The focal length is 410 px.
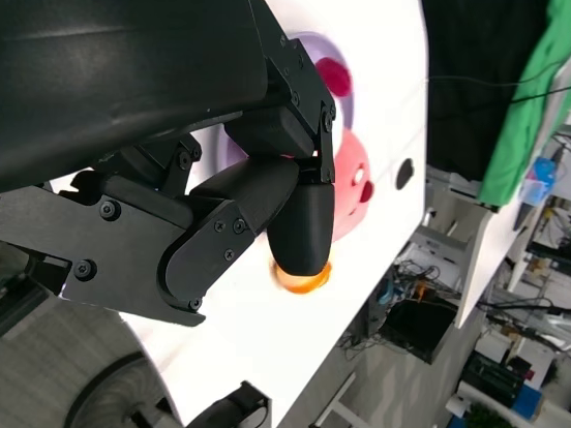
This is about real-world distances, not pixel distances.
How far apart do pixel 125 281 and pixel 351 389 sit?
394.6cm

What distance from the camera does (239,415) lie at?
0.963 ft

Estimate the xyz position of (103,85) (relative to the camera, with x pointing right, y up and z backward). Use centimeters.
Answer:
(-2.7, 1.9, -6.0)

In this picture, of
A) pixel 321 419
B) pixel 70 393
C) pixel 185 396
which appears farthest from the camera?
pixel 321 419

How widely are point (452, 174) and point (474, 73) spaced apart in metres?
0.319

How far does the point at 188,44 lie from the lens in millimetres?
72

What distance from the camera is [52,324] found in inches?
41.97

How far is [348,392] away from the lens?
361.6cm

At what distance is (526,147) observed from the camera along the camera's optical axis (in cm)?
98.5

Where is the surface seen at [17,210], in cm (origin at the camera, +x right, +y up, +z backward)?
(-4.7, 0.1, -7.0)

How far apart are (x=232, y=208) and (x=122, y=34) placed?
5.7 cm

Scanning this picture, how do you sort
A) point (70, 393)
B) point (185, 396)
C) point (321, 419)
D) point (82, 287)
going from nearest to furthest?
1. point (82, 287)
2. point (185, 396)
3. point (70, 393)
4. point (321, 419)

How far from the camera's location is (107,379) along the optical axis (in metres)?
1.258

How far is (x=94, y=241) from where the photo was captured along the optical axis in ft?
0.270

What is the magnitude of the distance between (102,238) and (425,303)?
347.6 centimetres

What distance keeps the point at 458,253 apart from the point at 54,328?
1.359 meters

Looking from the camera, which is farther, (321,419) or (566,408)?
(566,408)

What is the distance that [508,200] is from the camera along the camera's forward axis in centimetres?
109.1

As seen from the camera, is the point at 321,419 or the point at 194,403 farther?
the point at 321,419

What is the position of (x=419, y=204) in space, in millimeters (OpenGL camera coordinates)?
(282, 21, -872)

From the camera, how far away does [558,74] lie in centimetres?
95.6

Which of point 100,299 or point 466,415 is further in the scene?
point 466,415

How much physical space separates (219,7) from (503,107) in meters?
1.005
